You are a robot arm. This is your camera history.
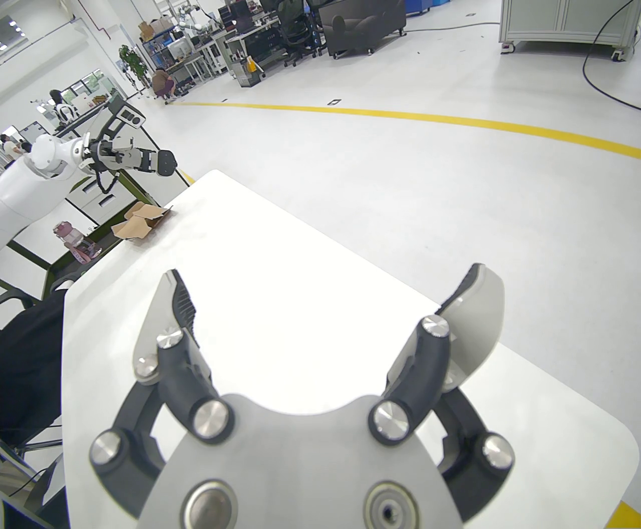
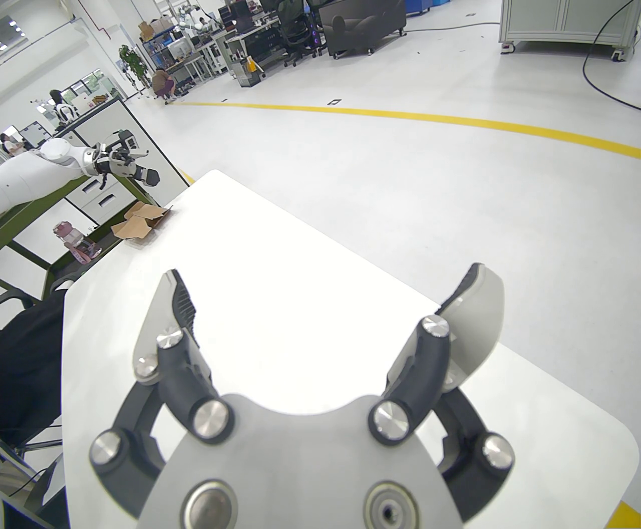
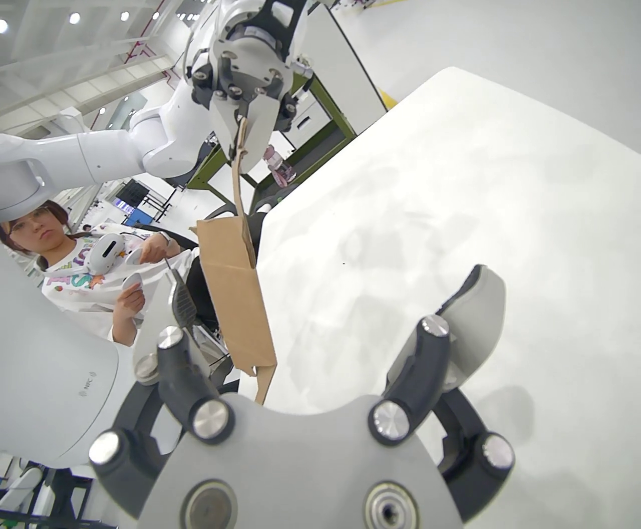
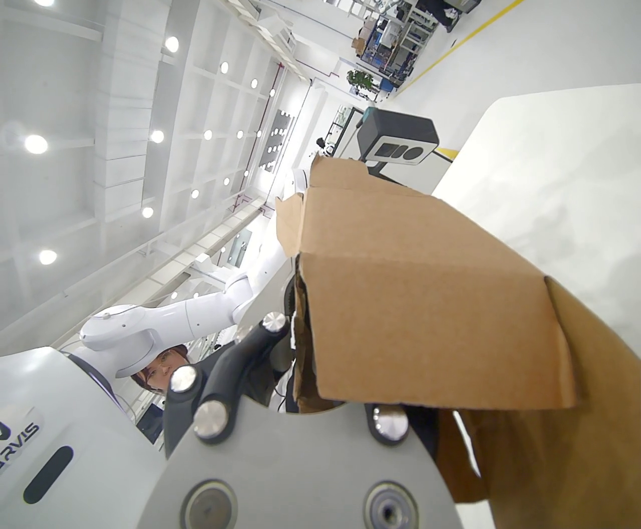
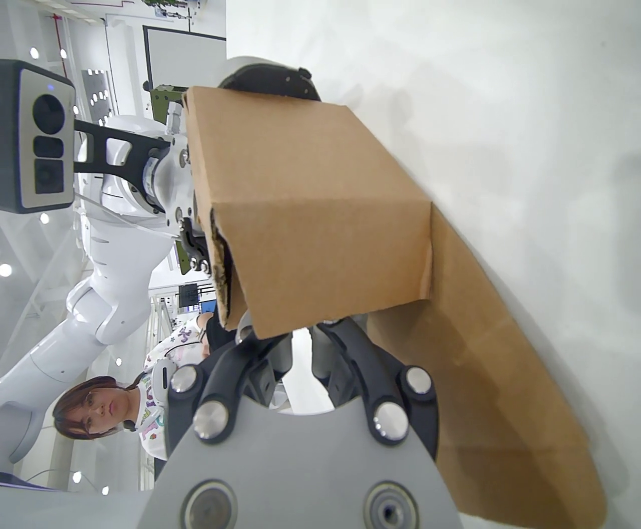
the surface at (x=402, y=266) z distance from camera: 0.1 m
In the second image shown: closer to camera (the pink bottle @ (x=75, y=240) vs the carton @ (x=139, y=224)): the carton
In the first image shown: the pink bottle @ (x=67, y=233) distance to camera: 0.9 m
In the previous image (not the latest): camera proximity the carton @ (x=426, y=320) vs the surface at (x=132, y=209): the carton @ (x=426, y=320)
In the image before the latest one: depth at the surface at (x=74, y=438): 0.3 m
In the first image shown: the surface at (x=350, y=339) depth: 0.3 m
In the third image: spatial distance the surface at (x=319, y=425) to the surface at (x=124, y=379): 0.5 m
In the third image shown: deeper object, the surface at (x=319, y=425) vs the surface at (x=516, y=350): the surface at (x=516, y=350)
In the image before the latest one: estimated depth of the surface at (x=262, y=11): 3.9 m
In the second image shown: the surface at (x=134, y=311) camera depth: 0.5 m
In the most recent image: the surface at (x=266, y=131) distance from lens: 0.1 m
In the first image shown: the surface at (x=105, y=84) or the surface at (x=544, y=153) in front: the surface at (x=544, y=153)
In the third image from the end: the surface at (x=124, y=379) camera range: 0.4 m
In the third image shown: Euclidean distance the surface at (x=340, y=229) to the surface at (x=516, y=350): 0.3 m
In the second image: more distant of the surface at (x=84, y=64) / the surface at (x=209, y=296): the surface at (x=84, y=64)
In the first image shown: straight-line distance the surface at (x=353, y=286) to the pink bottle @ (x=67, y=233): 1.2 m
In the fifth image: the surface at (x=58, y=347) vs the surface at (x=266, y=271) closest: the surface at (x=266, y=271)
